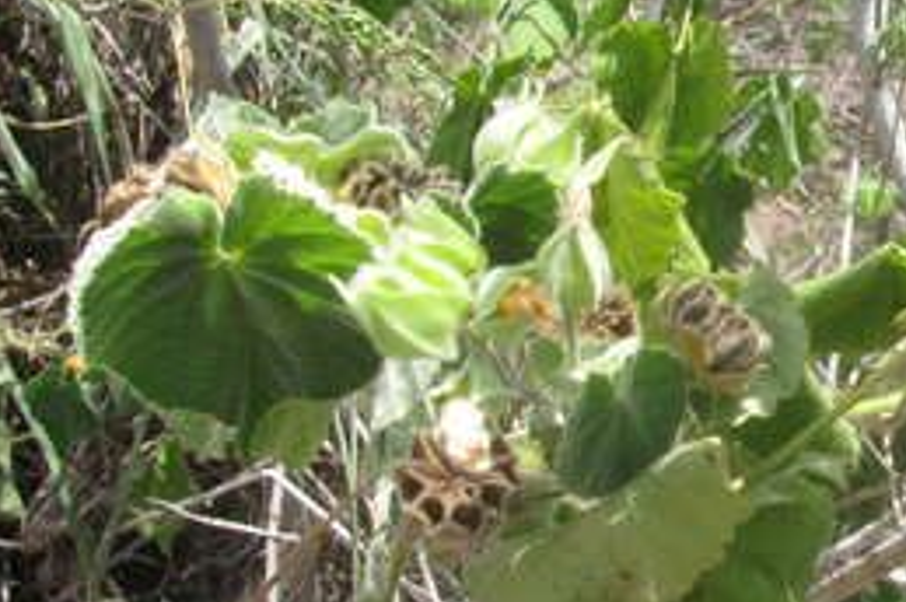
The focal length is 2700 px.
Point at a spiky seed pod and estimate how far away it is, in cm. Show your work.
Location: (456, 484)
Edges: (446, 561), (466, 404)
Apparent size = √((466 - 446)² + (561 - 404)²) = 158 px
Physical size ≈ 2.0 cm
Depth = focal length · physical size / apparent size = 2700 · 2.0 / 158 = 34.2 cm
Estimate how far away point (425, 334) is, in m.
0.319
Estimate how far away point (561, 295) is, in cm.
33.3
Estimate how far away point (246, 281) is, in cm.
35.1
